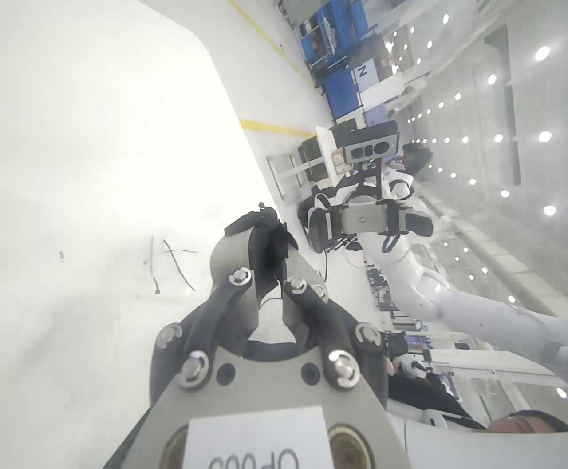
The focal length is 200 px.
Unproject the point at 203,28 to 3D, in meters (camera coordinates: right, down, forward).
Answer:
(-0.603, -1.782, 1.722)

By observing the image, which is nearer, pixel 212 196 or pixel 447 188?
pixel 212 196

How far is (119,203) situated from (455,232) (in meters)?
7.099

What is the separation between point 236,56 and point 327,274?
280.6cm

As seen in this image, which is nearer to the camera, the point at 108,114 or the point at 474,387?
the point at 108,114

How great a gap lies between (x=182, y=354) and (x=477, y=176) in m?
7.388

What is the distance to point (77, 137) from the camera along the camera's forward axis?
25.3 centimetres

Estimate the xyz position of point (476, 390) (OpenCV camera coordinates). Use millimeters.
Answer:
(4239, 3279, 4123)

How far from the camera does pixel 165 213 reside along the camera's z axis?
12.95 inches

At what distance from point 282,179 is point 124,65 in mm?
2047

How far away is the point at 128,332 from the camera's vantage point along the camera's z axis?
0.251 meters

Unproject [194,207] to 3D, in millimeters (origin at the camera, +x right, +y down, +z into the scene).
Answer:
(-151, -50, 381)

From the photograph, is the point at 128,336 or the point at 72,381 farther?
the point at 128,336

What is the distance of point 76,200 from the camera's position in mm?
237

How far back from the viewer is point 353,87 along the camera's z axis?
4851 millimetres

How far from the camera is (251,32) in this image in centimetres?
254.0

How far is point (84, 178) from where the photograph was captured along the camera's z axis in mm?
248

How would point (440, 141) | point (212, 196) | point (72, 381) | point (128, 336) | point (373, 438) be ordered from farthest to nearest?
point (440, 141) → point (212, 196) → point (128, 336) → point (72, 381) → point (373, 438)

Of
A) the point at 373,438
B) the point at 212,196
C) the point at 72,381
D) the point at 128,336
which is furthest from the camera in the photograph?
the point at 212,196

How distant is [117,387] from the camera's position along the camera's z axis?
0.756 feet

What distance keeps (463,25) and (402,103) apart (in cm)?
151.9

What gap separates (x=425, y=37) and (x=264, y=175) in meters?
5.732

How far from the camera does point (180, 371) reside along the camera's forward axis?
0.061m
